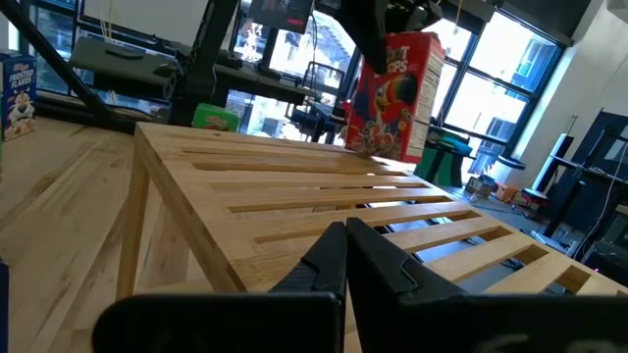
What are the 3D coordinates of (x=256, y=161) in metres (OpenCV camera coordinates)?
(-0.044, -0.011, 0.221)

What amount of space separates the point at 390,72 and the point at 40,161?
1.547ft

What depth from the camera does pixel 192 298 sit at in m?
0.036

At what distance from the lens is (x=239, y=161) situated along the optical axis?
21.4 cm

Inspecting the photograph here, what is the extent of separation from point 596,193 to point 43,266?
378.1cm

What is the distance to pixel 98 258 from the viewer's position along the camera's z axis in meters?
0.310

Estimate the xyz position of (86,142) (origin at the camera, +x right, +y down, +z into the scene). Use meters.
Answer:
(-0.386, -0.057, 0.520)

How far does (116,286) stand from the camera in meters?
0.286

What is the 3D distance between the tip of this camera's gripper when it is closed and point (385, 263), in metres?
0.037

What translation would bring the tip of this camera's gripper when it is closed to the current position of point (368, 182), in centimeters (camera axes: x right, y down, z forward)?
(2.7, -1.4, 13.9)

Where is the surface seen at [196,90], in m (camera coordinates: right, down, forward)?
(-0.255, -0.178, 0.653)

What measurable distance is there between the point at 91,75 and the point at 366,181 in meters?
1.213

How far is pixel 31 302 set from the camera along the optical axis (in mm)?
249

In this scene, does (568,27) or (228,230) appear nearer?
(228,230)

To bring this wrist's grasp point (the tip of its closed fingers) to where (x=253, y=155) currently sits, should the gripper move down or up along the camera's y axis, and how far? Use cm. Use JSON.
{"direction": "up", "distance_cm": 3.4}

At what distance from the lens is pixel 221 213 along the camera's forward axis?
0.140 metres

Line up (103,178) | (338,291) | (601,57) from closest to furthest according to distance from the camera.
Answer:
(338,291)
(103,178)
(601,57)

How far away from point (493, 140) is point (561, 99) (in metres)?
0.808

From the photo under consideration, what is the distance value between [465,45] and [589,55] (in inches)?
50.85

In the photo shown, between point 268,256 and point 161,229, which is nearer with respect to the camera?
point 268,256

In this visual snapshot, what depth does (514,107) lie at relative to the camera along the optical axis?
149.39 inches

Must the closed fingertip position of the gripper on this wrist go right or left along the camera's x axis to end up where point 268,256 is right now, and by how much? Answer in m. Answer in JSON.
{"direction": "left", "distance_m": 0.031}

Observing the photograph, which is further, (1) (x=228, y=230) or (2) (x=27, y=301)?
(2) (x=27, y=301)

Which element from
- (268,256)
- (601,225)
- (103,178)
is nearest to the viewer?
(268,256)

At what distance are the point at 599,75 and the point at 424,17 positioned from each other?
4.217 metres

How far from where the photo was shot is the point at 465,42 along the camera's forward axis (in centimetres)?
349.3

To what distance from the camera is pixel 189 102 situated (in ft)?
2.199
